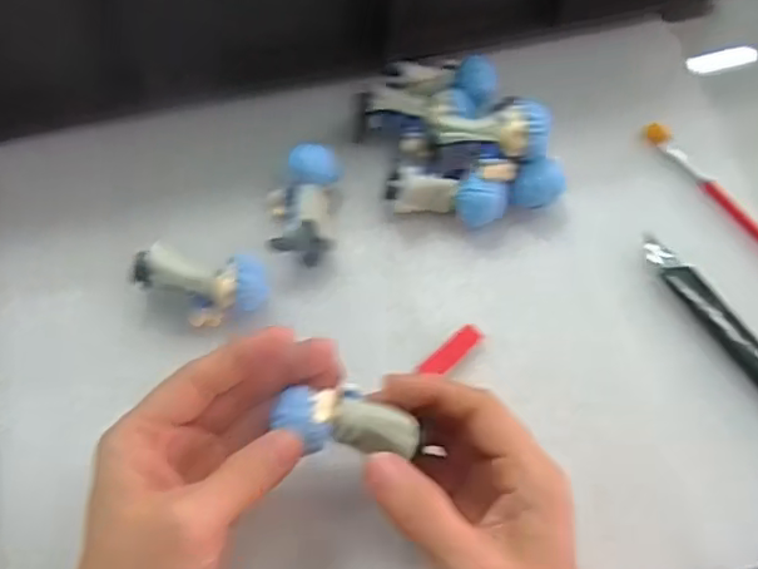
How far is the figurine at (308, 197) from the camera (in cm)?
37.2
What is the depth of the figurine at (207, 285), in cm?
34.9
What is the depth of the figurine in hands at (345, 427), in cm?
29.1
